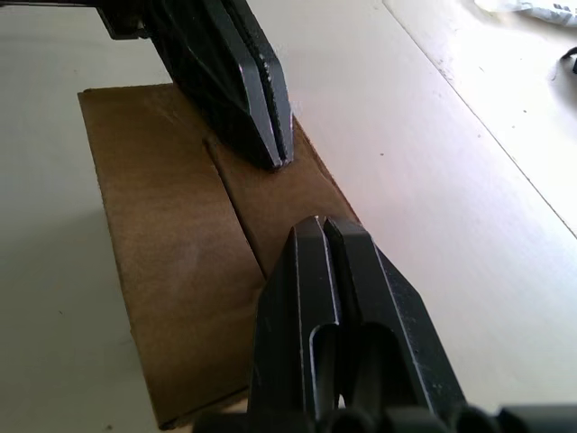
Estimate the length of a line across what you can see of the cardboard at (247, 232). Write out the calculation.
Actual span ≈ 6.9 cm
Edges: (116, 262), (350, 209)
Span in pixels = √((350 − 116)² + (262 − 209)²) = 240 px
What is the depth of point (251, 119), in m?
0.100
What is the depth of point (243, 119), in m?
0.102
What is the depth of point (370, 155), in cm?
20.7
